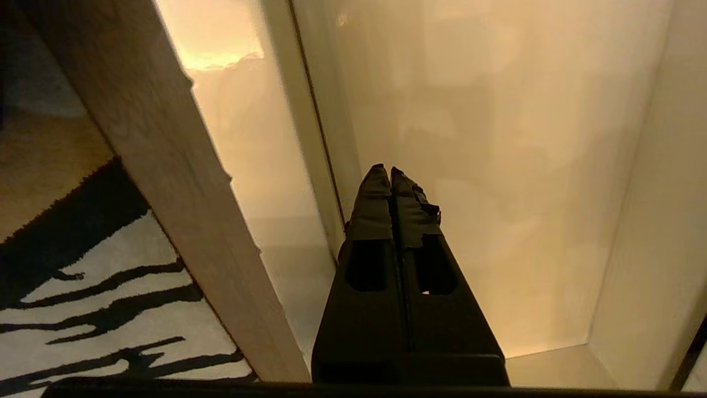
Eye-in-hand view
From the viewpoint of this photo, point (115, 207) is 0.521 meters away.
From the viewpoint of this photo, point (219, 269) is 0.617 meters away.
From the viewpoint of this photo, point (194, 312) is 0.638 meters away.
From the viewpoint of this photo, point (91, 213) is 0.513 meters away.
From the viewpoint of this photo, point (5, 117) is 0.434 meters away.
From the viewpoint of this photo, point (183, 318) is 0.637 meters away.
